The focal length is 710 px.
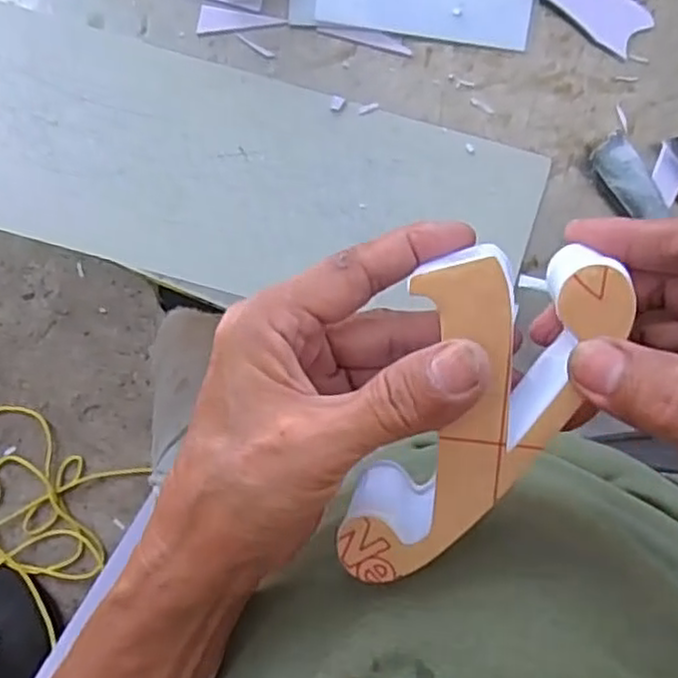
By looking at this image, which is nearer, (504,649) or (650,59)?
(504,649)

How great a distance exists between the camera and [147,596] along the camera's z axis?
0.24 m

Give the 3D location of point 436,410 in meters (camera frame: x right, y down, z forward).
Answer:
(0.031, 0.022, 0.224)

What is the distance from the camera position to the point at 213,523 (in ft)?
0.76

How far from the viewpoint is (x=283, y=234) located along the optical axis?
46.0cm

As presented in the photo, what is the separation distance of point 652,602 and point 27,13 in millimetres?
478

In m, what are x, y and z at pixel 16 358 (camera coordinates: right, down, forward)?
(-0.568, 0.034, 1.255)

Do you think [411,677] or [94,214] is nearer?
[411,677]

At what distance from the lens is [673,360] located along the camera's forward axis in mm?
207

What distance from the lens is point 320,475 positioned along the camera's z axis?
8.82 inches

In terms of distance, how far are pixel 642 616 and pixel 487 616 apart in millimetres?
65

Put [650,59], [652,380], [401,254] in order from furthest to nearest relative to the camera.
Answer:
[650,59]
[401,254]
[652,380]

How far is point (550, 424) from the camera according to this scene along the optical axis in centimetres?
23.4

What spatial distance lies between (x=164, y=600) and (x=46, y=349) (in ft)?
3.64

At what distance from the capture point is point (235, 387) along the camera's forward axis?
242mm

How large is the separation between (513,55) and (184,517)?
0.36 m

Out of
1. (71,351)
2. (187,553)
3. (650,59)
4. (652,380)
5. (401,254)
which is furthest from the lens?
(71,351)

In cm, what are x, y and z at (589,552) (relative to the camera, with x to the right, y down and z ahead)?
(10.0, 8.6, 28.5)

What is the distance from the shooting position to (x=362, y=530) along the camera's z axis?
0.26m

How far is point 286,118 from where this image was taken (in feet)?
1.49

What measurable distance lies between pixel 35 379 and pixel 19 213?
2.850 feet

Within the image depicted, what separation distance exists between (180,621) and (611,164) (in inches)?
14.23

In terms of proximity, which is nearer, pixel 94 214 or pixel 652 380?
pixel 652 380
